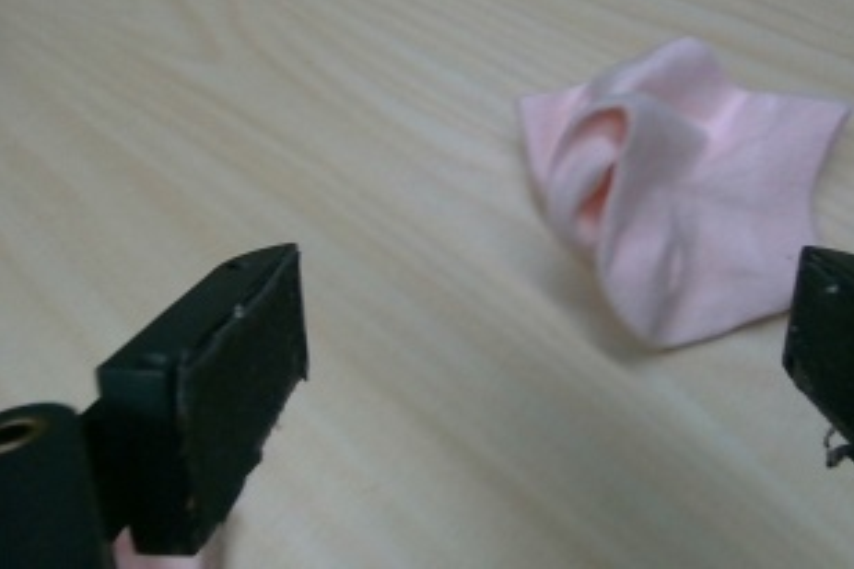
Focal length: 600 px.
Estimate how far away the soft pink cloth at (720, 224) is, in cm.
17.9
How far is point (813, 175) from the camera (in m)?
0.185
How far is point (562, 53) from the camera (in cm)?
22.2
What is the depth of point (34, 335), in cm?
20.3
